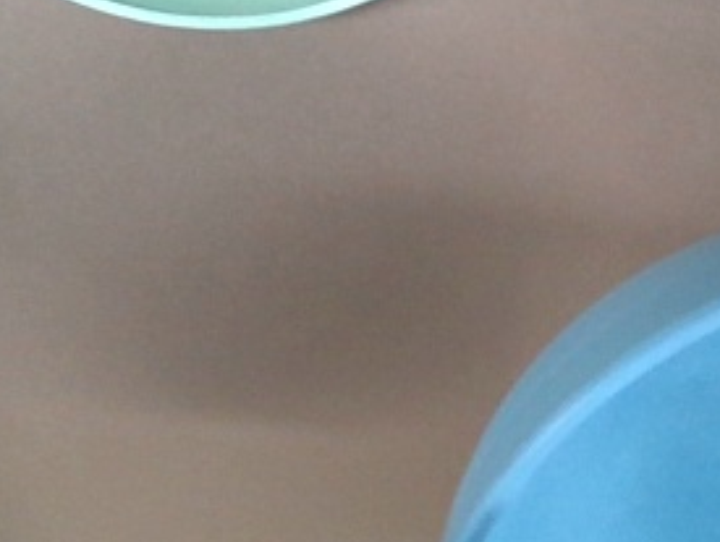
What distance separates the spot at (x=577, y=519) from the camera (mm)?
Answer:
Roughly 186 mm.
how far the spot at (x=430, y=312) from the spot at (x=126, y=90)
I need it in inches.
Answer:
Just about 4.5 in.
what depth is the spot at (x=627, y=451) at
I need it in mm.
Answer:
Maybe 183 mm.
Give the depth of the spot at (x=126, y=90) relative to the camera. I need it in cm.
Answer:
It's 30.8 cm away.
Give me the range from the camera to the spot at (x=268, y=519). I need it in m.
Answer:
Approximately 0.369 m.
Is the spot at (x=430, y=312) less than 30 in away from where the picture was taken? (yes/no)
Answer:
yes
